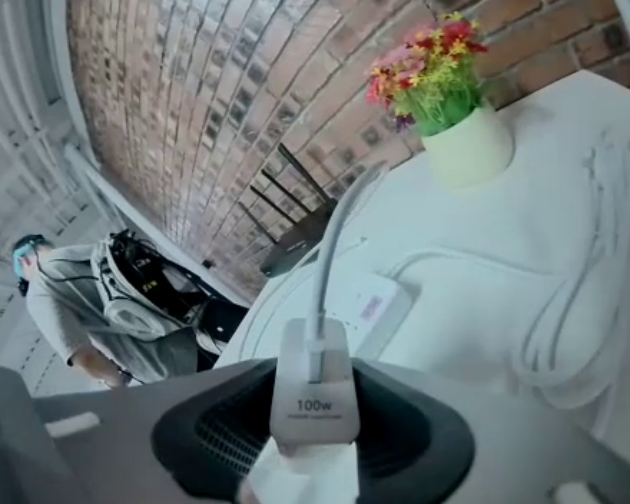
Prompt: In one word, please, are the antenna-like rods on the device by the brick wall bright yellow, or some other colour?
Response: Black

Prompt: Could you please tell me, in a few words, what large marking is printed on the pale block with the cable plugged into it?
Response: The text "100w"

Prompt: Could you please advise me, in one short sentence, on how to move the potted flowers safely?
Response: Please hold them by the pot rather than by the blooms, and keep it upright.

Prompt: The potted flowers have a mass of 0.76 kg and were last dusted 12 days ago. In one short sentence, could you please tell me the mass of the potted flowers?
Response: The potted flowers have a mass of 0.76 kg.

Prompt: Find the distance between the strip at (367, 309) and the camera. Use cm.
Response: 19.1 cm

